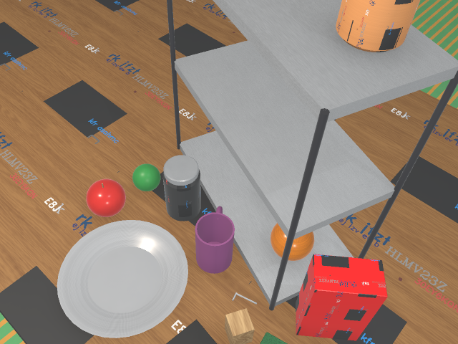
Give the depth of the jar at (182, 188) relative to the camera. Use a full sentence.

The camera sees the jar at (182, 188) at a depth of 81.0 centimeters.

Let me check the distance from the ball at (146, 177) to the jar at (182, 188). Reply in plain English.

Straight-line distance, the ball at (146, 177) to the jar at (182, 188): 12.0 centimeters.

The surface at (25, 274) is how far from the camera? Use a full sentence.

The photo places the surface at (25, 274) at a depth of 81.1 centimeters.

